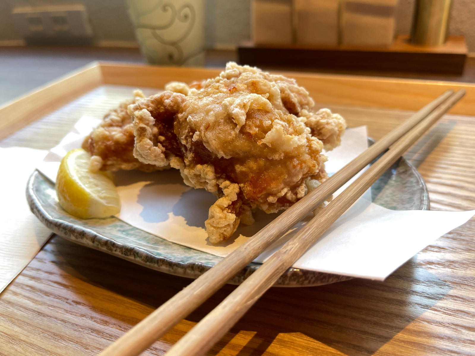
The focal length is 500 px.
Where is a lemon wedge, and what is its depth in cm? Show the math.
Location: (85, 188)
Endpoints: (62, 159), (108, 216)
Apparent size = √((108 - 62)² + (216 - 159)²) = 73 px
Real size ≈ 3.5 cm
Distance = focal length × real size / apparent size = 500 × 3.5 / 73 = 24.0 cm
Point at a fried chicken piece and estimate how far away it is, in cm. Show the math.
Location: (238, 142)
Endpoints: (136, 128), (335, 146)
Apparent size = √((335 - 136)² + (146 - 128)²) = 200 px
Real size ≈ 8.7 cm
Distance = focal length × real size / apparent size = 500 × 8.7 / 200 = 21.8 cm
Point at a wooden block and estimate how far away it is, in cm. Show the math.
Location: (361, 57)
Endpoints: (238, 55), (464, 57)
Apparent size = √((464 - 238)² + (57 - 55)²) = 226 px
Real size ≈ 20.2 cm
Distance = focal length × real size / apparent size = 500 × 20.2 / 226 = 44.7 cm
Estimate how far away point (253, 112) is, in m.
0.210
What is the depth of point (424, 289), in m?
0.198
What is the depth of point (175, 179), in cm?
26.5
